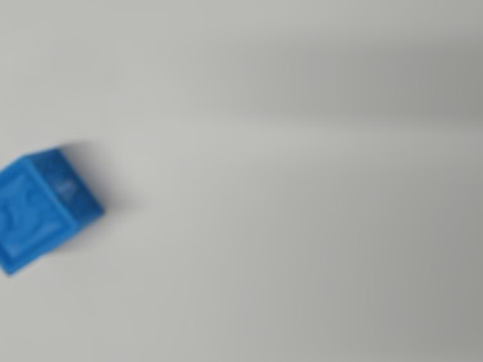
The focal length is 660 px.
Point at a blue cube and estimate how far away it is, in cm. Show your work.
Position in the image: (37, 203)
Edges: (3, 171), (55, 246)
Apparent span = sqrt((55 - 3)**2 + (246 - 171)**2) = 91 px
Actual span ~ 5.3 cm
Depth = focal length * actual span / apparent span = 660 * 5.3 / 91 = 38.4 cm
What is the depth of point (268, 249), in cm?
44.9
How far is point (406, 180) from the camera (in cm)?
43.6
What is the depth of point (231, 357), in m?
0.464
